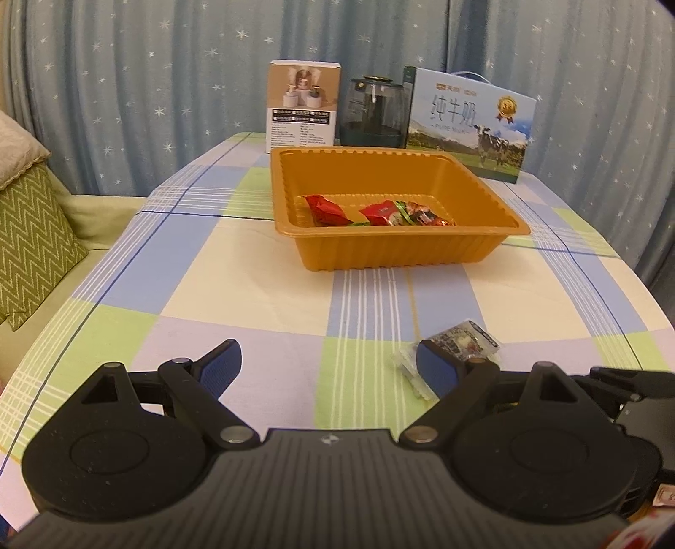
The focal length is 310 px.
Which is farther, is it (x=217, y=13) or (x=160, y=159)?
(x=160, y=159)

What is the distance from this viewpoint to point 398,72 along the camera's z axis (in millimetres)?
632

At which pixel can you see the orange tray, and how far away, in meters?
(396,253), 0.305 meters

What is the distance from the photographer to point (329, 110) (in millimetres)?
547

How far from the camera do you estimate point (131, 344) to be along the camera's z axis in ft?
0.72

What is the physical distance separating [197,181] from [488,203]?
429 millimetres

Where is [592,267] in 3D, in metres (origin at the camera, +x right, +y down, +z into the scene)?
(0.413, 0.001, 0.365)

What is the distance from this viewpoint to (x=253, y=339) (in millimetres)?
241

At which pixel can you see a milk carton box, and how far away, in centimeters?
(468, 126), 54.5 centimeters

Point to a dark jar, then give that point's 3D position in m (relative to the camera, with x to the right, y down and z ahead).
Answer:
[373,112], at (0.082, -0.288, 0.533)

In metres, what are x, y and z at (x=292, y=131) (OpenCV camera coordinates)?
(-0.071, -0.263, 0.570)

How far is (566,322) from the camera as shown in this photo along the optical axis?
0.28 metres

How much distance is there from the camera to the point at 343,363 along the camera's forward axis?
9.05 inches

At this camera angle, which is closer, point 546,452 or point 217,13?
point 546,452

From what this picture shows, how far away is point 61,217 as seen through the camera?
0.71m

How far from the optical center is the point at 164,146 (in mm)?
802

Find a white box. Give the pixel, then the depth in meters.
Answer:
(303,107), 0.542 meters

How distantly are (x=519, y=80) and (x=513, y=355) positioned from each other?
78.1cm

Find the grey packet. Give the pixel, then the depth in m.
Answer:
(464, 342), 0.225 m

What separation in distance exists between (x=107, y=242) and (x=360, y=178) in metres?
0.88

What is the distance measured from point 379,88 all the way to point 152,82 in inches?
25.21

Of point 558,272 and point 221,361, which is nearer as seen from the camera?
point 221,361
